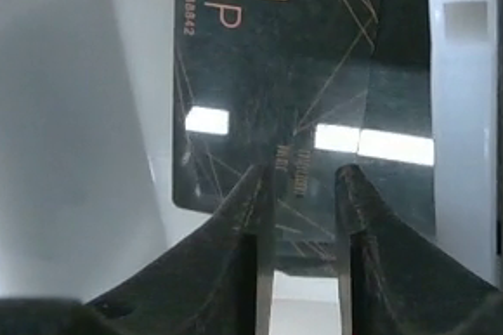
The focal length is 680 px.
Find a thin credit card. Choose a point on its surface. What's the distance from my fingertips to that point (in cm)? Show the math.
Where the fingertips would meet: pixel (302, 178), depth ≈ 15.0 cm
Thin credit card: pixel (274, 9), depth ≈ 17.5 cm
Ahead = object depth - fingertip depth = 17.5 - 15.0 = 2.5 cm
Right of the fingertips ≈ -0.7 cm
Down from the fingertips ≈ -4.1 cm
Distance = √(ahead² + right² + down²) = √(2.5² + (-0.7)² + (-4.1)²) = 4.9 cm
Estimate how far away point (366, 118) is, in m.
0.183
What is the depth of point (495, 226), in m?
0.113
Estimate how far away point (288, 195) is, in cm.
19.8
